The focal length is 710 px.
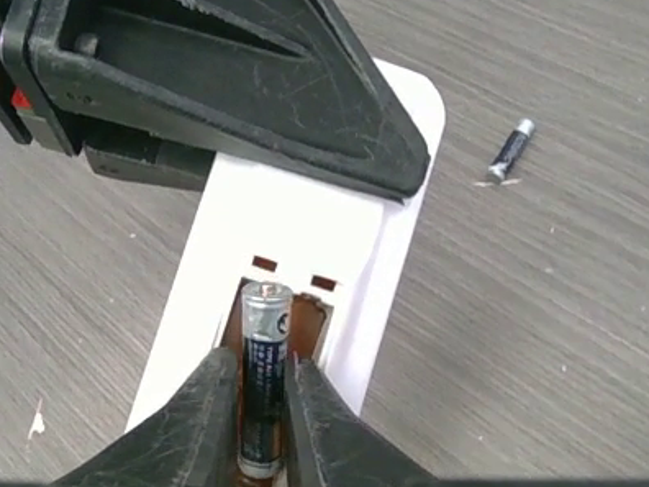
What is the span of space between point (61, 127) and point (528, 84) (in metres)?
0.343

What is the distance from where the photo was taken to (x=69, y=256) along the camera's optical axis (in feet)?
1.451

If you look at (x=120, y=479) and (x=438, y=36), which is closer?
(x=120, y=479)

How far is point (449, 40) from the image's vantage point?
474 millimetres

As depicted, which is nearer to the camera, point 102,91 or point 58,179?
point 102,91

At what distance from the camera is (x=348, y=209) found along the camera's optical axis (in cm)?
15.8

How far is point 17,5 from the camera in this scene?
5.03 inches

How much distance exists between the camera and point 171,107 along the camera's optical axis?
5.39 inches

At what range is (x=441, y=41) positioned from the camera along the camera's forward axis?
47.4 cm

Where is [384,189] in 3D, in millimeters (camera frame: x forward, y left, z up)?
(154, -12, 11)

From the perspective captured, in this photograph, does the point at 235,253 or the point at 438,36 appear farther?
the point at 438,36

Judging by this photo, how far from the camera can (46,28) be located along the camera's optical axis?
0.419 ft

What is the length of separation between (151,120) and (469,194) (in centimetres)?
29.1

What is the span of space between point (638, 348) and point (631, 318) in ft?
0.051

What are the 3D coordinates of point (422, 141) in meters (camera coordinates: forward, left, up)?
(0.156, -0.020, 0.022)

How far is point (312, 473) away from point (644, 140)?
0.373 metres

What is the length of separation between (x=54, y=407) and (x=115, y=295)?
0.244 feet

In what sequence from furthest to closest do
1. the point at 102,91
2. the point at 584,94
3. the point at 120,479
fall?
the point at 584,94 > the point at 102,91 > the point at 120,479

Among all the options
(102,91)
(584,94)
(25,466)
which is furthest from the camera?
(584,94)

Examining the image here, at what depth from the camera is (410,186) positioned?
0.153 m

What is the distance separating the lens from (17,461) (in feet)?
1.228

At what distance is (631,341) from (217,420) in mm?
293

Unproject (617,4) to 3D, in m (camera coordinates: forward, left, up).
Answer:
(0.462, -0.180, 0.147)
